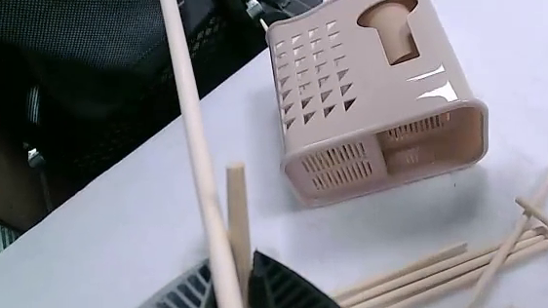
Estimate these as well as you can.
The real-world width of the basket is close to 12.3 cm.
